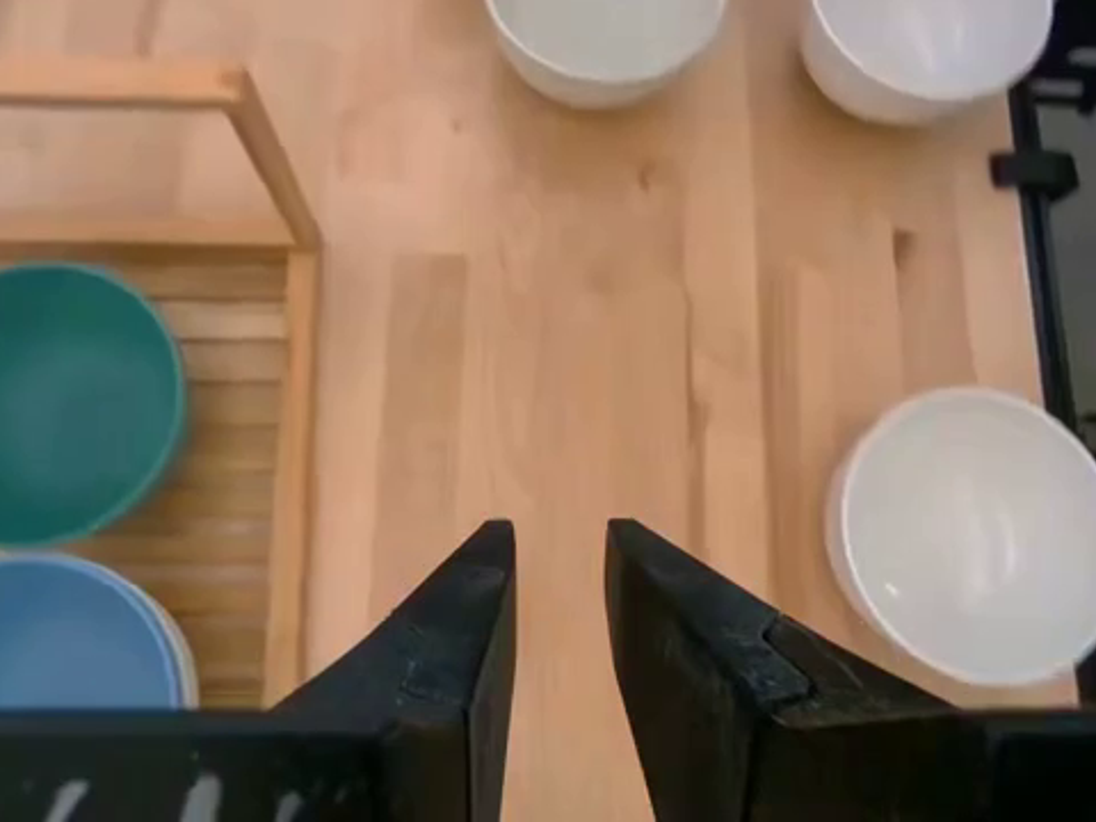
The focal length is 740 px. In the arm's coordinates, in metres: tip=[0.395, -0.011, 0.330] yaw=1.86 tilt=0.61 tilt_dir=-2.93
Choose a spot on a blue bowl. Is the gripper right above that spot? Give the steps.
Blue bowl: pixel (7, 649)
Going straight down, the gripper lands at: (495, 595)
Error right in the image ≈ -0.249 m
Error up in the image ≈ -0.028 m
Image right, in the arm's axes = (cos(yaw), sin(yaw)) = (cos(1.86), sin(1.86)) = (-0.285, 0.958)
Image up, in the arm's axes = (-sin(yaw), cos(yaw)) = (-0.958, -0.285)
Move = error right × image right + error up × image up = -0.249 × (-0.285, 0.958) + (-0.028) × (-0.958, -0.285) = (0.098, -0.231) m
Goal = tip + move = (0.395, -0.011) + (0.098, -0.231) = (0.493, -0.242) m
Length of the move = √(0.098² + (-0.231)²) = 0.251 m
Lined up (within 0.02 m)? 0.251 ≥ 0.02, so no
